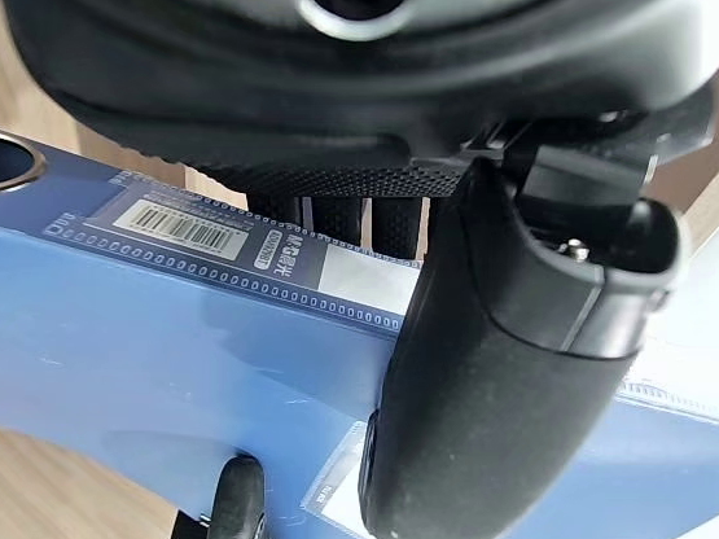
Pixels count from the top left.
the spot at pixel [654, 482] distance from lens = 13.8 centimeters
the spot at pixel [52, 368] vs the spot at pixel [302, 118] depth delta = 7.8 centimeters
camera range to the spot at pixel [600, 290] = 5.9 centimeters
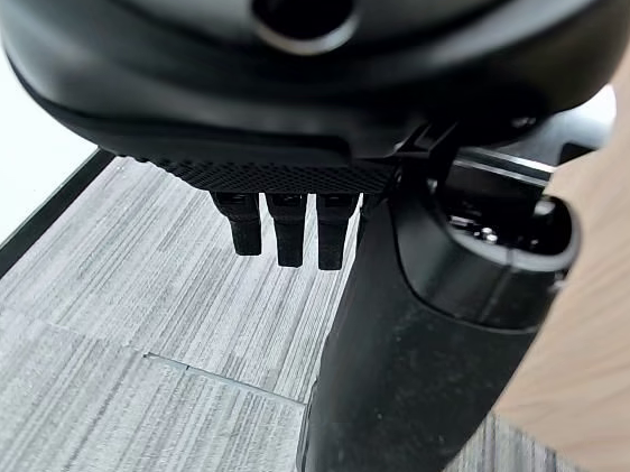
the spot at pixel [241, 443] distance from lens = 49.9 centimeters
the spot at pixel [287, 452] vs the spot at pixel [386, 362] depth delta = 42.5 centimeters
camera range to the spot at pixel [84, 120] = 5.7 centimeters
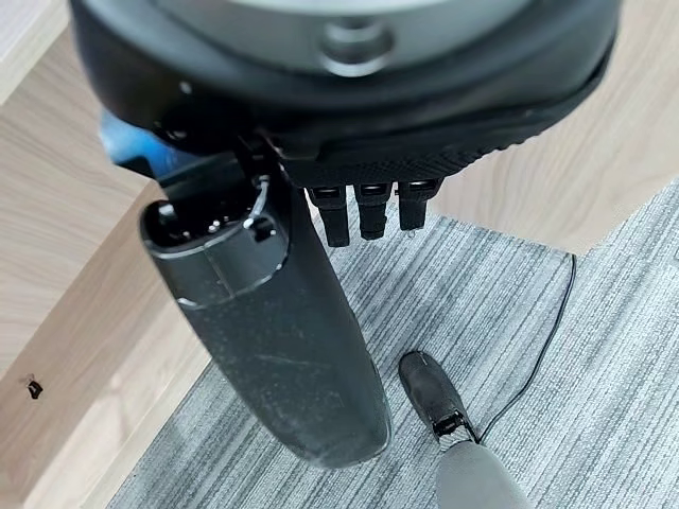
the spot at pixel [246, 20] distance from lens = 4.0 centimeters
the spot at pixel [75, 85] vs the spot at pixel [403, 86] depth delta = 49.9 centimeters
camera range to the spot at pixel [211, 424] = 57.5 centimeters
